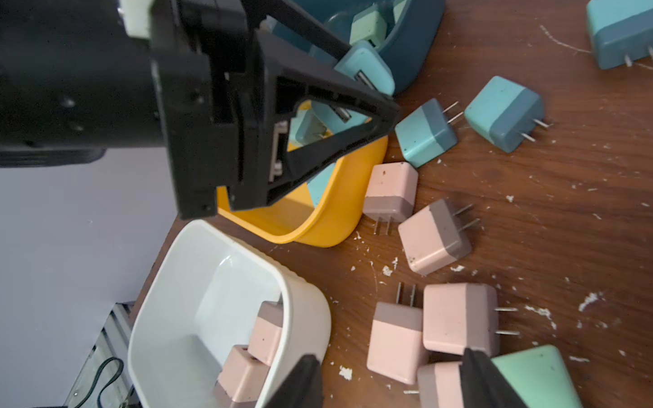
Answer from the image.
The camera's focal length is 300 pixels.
* **camera range gap pixel [410, 306] over the pink plug at pixel [443, 405] (centimeters):** 6
* **camera range gap pixel [163, 299] over the white box at pixel [309, 315] (centimeters):** 15
* **camera range gap pixel [590, 99] over the mint green plug at pixel [543, 381] (centimeters):** 5
* **camera range gap pixel [651, 8] over pixel [196, 112] (centimeters):** 6
* **camera range gap pixel [381, 203] over pixel [447, 327] (centimeters):** 8
